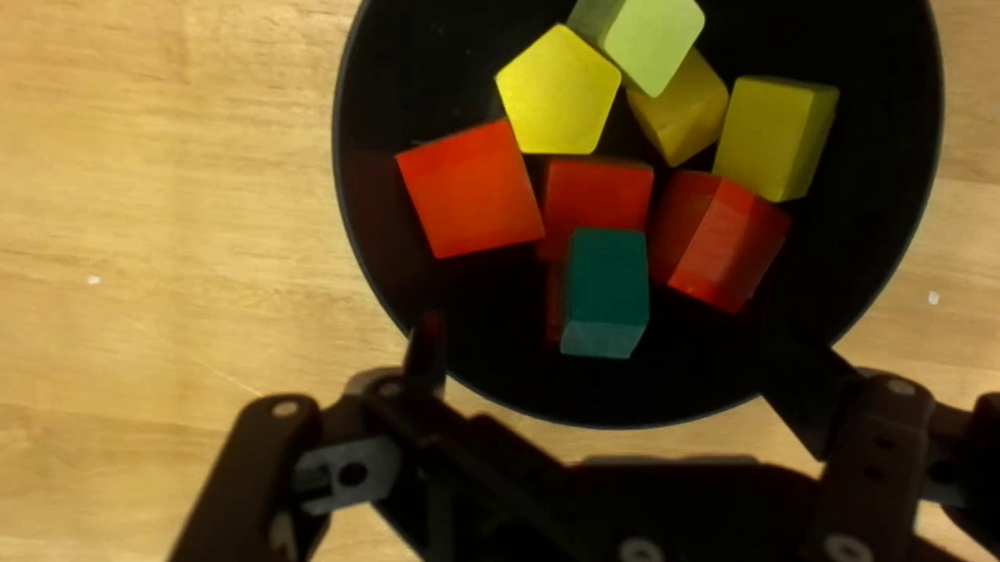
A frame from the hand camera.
What's the depth of the lime block at column 655, row 38 in this frame in centimetres? Leave out the unit.
17.4
Let me know the length of the green block at column 605, row 281. (in centimetres) Leave out the unit.
4.2
What width must the gripper clear to close on the five-sided yellow block at column 558, row 94 in centimetres? Leave out the unit.
3.6
